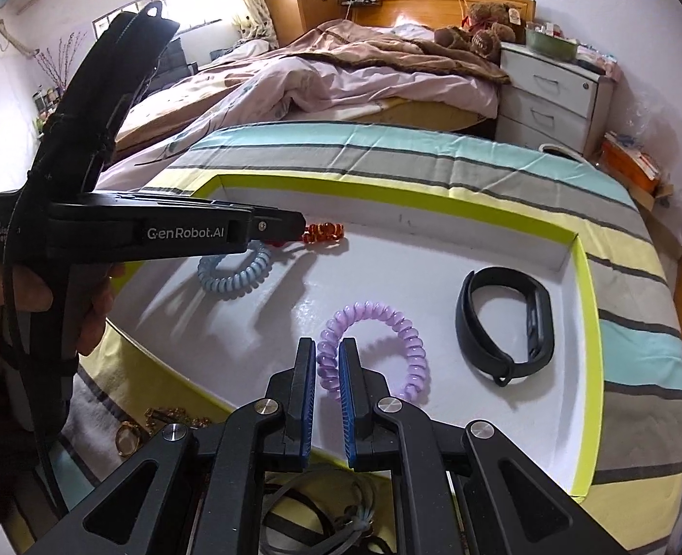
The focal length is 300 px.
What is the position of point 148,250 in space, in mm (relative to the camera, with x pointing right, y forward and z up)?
(-65, 85, 9)

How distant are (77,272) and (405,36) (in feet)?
5.793

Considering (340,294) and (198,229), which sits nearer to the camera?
(198,229)

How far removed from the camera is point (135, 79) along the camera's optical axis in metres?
0.070

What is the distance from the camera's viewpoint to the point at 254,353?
152 millimetres

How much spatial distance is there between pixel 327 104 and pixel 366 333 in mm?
743

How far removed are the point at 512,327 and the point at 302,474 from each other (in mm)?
130

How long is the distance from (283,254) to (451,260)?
11.0cm

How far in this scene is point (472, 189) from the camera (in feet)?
0.748

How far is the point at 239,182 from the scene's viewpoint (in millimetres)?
228

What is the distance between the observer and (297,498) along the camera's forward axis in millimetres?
103

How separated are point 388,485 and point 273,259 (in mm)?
152

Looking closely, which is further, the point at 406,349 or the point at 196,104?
the point at 196,104

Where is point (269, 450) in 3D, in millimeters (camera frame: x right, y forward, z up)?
(-18, 65, -44)

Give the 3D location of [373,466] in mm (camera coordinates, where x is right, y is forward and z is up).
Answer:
(9, 67, -50)

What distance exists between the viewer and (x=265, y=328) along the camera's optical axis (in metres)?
0.162

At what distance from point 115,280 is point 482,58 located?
1.267 metres

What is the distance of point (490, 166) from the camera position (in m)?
0.249

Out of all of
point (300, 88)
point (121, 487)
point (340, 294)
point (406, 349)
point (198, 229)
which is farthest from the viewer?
point (300, 88)

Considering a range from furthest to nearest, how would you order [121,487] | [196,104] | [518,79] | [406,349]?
[518,79] → [196,104] → [406,349] → [121,487]

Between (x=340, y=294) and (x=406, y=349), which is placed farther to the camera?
(x=340, y=294)

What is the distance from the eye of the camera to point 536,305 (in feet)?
0.439

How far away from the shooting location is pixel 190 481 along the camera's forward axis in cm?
5.6
